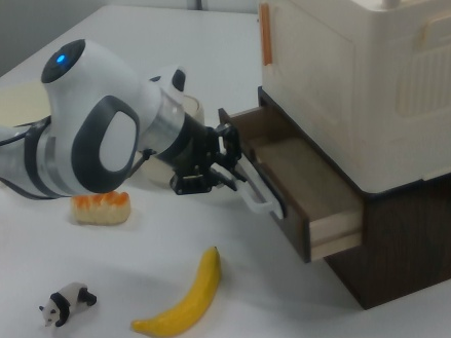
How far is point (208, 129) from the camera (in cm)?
86.7
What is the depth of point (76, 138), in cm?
69.0
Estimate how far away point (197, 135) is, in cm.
83.6
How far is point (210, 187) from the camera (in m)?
0.919
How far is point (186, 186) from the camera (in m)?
0.898
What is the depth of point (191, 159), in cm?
84.1
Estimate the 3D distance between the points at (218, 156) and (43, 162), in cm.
27.0
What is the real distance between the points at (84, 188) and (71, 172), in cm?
2.5
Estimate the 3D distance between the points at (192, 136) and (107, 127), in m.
0.165
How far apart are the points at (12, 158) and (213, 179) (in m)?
0.299
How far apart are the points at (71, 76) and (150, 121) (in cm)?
12.4
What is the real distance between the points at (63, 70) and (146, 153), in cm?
16.6
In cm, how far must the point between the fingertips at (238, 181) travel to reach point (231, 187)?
2.1
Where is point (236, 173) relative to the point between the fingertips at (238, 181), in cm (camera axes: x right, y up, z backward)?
-0.6, 1.4, 2.7
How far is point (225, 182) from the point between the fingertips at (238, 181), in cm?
3.5
